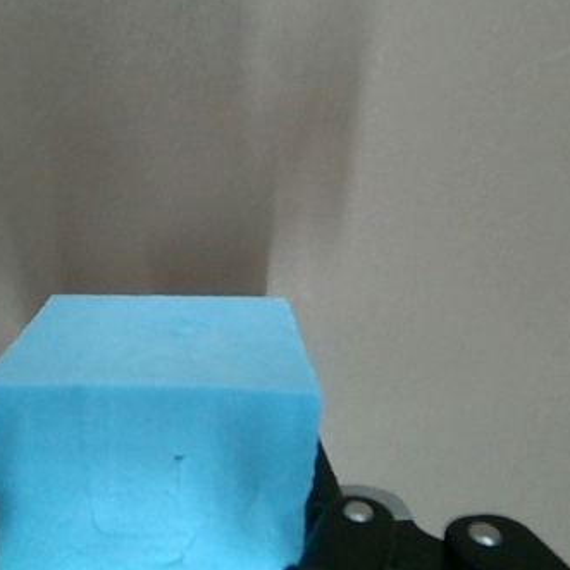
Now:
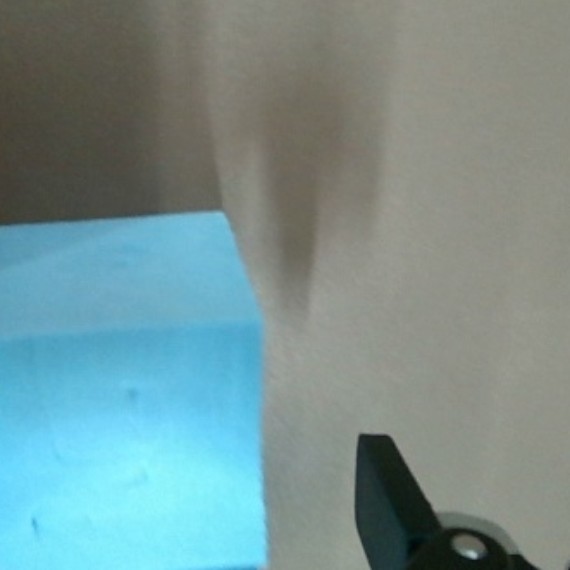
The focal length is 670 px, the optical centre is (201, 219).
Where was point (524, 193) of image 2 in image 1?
out of view
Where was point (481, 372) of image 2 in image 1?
out of view
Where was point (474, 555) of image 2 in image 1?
on the gripper
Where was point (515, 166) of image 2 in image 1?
hidden
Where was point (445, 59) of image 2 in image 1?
hidden
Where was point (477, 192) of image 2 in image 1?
out of view
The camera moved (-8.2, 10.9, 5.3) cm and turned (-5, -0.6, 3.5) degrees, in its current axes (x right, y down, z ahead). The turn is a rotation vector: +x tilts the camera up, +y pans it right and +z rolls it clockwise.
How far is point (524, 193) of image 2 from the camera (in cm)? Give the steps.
Same point in image 1: out of view, so can't triangulate
Depth ≈ 17.9 cm
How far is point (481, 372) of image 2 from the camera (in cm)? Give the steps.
Same point in image 1: out of view, so can't triangulate
Depth ≈ 19.8 cm
